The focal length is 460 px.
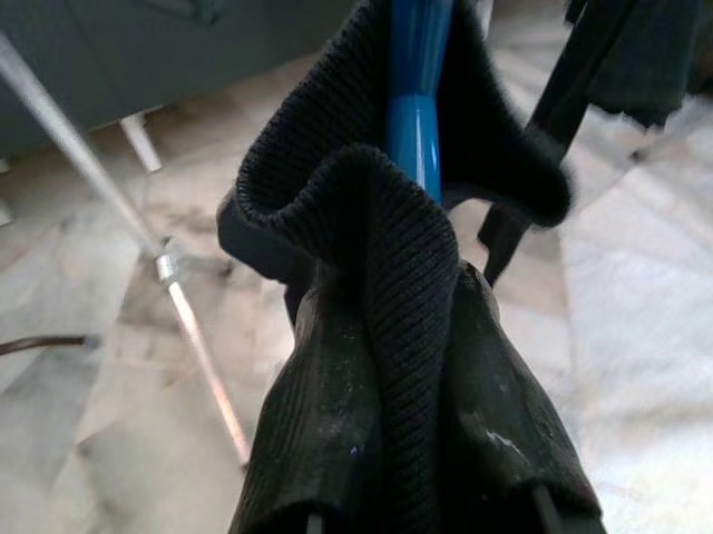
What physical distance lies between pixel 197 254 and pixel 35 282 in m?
0.367

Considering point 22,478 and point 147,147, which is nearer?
point 22,478

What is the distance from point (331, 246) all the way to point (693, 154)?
1385 mm

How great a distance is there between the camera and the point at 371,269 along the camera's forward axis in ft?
0.210

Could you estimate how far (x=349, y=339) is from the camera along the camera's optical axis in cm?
6.2

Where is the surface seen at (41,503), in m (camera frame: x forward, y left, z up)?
(0.733, 0.531, -0.384)

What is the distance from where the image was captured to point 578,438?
74.0 cm

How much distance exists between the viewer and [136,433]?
787mm

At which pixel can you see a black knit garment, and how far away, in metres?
[390,366], 0.058 metres

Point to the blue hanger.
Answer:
(418, 67)

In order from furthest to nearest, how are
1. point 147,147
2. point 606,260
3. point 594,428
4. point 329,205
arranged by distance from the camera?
1. point 147,147
2. point 606,260
3. point 594,428
4. point 329,205

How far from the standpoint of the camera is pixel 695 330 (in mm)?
845

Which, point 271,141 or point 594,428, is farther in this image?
point 594,428

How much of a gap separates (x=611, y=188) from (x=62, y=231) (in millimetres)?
1341

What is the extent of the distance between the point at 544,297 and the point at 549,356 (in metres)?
0.132

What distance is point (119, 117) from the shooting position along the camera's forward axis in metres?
1.005

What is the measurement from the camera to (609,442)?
2.408 feet

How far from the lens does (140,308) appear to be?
94.0 cm

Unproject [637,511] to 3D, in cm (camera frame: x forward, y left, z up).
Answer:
(67.4, -41.0, -36.2)
